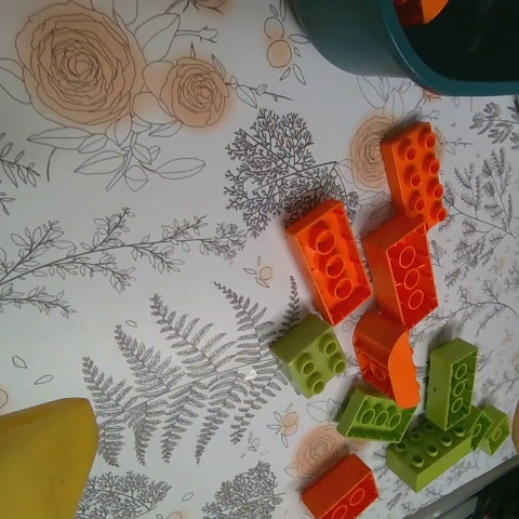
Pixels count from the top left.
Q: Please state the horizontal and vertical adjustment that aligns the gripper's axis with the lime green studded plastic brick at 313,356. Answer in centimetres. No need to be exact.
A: To line the gripper up with the lime green studded plastic brick at 313,356 in its own frame, it should move 1 centimetre to the right and 7 centimetres down.
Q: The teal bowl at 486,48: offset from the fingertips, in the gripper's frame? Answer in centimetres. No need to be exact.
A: Using the gripper's own axes, the move from the fingertips to the teal bowl at 486,48 is 10 centimetres right, 8 centimetres up and 20 centimetres forward.
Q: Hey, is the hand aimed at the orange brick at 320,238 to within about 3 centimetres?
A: Yep.
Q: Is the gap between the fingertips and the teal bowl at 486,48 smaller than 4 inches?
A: Nope.
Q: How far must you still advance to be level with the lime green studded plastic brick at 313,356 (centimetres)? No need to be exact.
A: The remaining forward travel before the fingers are even with the lime green studded plastic brick at 313,356 is 11 centimetres.
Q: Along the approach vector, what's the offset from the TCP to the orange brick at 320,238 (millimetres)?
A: In the gripper's forward direction, the gap from the tips to the orange brick at 320,238 measures 131 millimetres.
